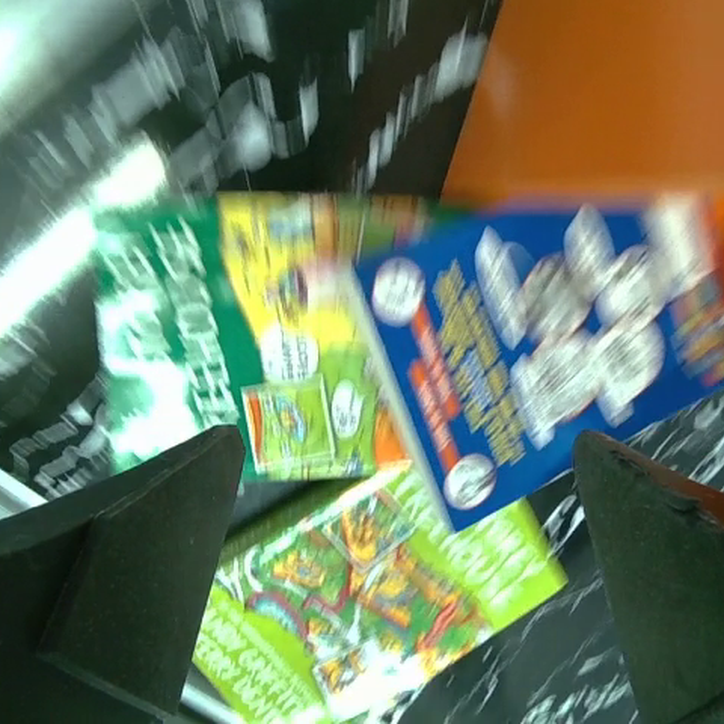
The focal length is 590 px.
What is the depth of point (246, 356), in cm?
27.5
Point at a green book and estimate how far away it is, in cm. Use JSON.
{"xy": [346, 599], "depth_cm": 32.8}
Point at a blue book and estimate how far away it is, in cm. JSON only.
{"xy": [527, 328], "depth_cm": 28.1}
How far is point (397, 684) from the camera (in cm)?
34.4
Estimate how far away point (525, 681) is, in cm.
42.0
